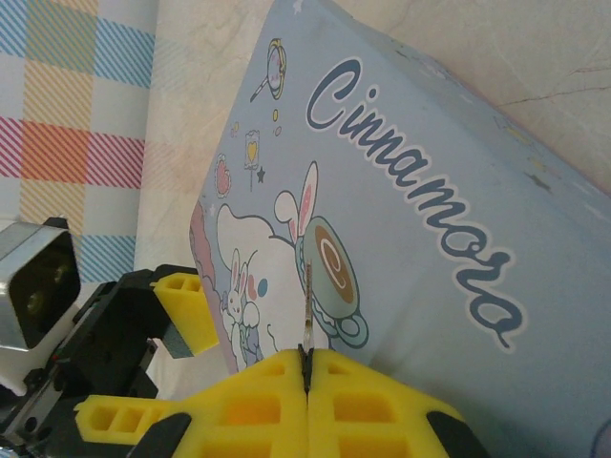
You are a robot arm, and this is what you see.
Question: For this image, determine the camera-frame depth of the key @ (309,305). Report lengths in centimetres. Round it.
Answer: The key @ (309,305) sits about 10 centimetres away.

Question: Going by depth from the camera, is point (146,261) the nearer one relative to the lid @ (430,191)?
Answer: No

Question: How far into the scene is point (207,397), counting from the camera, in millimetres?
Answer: I'd estimate 69 millimetres.

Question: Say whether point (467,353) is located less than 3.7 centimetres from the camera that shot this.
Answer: No

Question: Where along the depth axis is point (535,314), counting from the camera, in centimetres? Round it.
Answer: Somewhere near 6 centimetres.

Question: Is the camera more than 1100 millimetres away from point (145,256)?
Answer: No

